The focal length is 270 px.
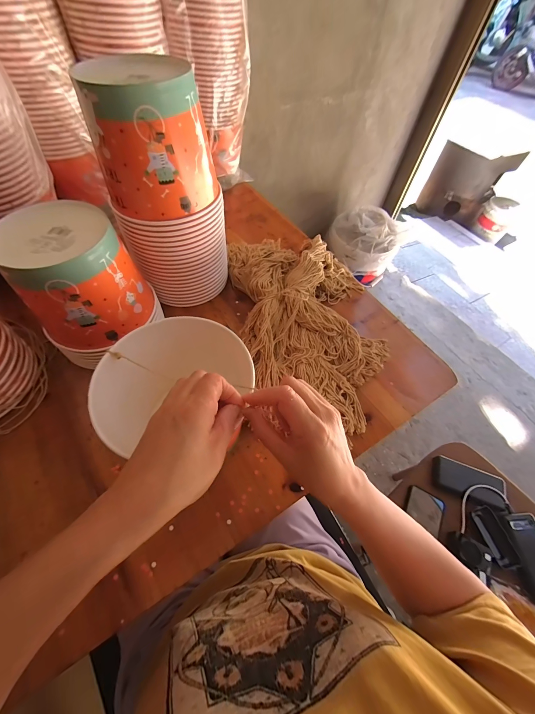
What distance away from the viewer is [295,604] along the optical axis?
0.904ft

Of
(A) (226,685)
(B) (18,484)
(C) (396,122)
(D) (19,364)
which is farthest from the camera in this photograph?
(C) (396,122)

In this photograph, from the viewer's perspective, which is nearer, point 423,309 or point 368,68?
point 368,68

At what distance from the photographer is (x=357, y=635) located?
216 mm

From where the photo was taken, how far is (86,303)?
1.103 ft

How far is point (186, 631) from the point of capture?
280 mm

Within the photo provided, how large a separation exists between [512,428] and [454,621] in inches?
49.07

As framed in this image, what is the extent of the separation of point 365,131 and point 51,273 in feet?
4.055

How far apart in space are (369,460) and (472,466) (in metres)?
0.443

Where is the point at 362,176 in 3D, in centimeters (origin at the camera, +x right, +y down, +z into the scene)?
(41.4, -78.9, 119.8)

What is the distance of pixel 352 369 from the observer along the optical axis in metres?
0.428

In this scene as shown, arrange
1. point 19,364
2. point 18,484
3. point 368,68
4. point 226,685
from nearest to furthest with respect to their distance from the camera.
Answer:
point 226,685 < point 18,484 < point 19,364 < point 368,68

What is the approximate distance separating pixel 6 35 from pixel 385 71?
1.059m

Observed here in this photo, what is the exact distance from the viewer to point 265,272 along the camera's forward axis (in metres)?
0.489

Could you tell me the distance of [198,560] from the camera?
31.4 centimetres

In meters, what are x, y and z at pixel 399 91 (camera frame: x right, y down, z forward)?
(0.477, -0.958, 0.991)

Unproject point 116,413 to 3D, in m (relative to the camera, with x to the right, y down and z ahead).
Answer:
(-0.148, 0.056, 0.270)

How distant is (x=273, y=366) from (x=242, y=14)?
0.660m

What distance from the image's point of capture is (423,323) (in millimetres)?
1408

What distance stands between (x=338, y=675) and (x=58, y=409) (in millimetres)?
432

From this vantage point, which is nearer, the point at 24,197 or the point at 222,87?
the point at 24,197

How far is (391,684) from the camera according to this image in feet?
0.601
